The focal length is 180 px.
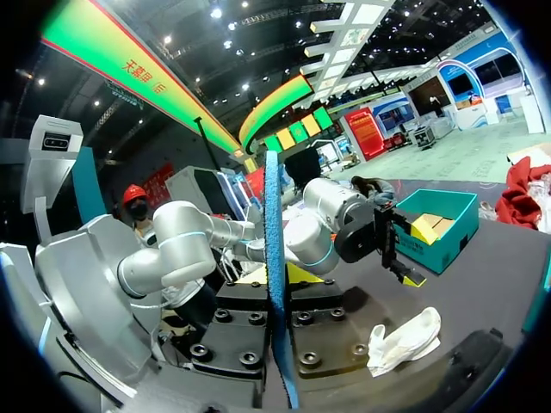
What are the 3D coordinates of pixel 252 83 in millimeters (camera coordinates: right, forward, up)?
(-1086, 6259, 4634)

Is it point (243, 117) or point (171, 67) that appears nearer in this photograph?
point (171, 67)

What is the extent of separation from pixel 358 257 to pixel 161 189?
8.058 meters

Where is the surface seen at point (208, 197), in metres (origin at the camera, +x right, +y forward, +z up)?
(-2.122, 5.196, 0.021)

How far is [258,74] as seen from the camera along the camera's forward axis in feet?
19.382

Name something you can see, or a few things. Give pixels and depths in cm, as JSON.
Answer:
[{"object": "insole", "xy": [274, 258], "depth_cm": 8.5}]

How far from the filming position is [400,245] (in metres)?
0.592

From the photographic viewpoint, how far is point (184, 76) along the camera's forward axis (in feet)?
14.323

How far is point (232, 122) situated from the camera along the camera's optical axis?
781.0 centimetres

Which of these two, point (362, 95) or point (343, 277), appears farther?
point (362, 95)

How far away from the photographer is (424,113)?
15.964 feet

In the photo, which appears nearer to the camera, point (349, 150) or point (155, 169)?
point (155, 169)

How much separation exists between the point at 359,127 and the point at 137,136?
31.717 ft

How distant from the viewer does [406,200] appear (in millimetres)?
716

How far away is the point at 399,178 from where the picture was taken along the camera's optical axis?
11.359 feet

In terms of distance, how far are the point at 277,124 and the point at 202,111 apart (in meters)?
3.598

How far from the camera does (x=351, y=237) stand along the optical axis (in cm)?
26.5

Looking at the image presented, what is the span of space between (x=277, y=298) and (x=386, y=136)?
29.884 feet
